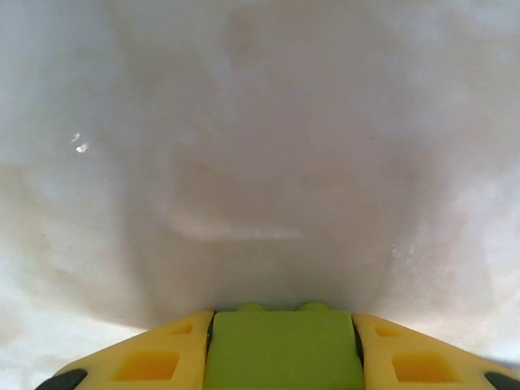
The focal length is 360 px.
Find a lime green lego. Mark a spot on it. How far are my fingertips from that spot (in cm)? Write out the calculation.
Where the fingertips would meet: pixel (285, 332), depth ~ 9.4 cm
Lime green lego: pixel (279, 363), depth ~ 7.4 cm
Ahead = object depth - fingertip depth = 7.4 - 9.4 = -2.0 cm
Right of the fingertips ~ -0.1 cm
Down from the fingertips ~ -0.1 cm
Total distance = sqrt(ahead**2 + right**2 + down**2) = sqrt((-2.0)**2 + (-0.1)**2 + (-0.1)**2) = 2.0 cm
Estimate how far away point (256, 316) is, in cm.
8.3
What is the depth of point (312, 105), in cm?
6.6
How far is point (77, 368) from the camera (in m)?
0.06
